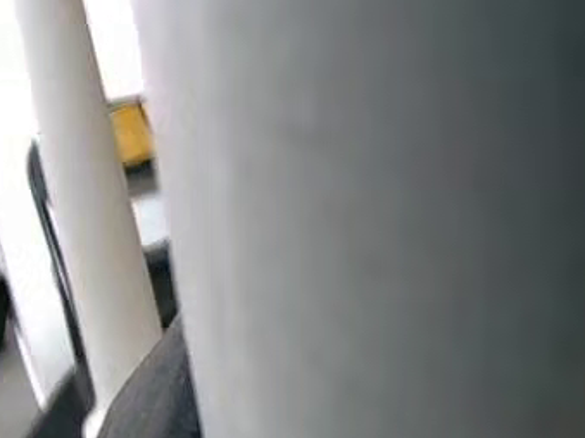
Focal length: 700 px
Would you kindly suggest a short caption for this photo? Blurry close-up of pale upright shapes
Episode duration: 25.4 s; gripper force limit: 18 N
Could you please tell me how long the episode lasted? The episode lasted 25.4 s.
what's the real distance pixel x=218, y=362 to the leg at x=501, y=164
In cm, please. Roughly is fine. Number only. 3
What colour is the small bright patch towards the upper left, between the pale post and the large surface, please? Yellow-orange
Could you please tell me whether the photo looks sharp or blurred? The photo looks blurred.
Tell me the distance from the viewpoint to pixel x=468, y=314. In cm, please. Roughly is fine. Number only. 5
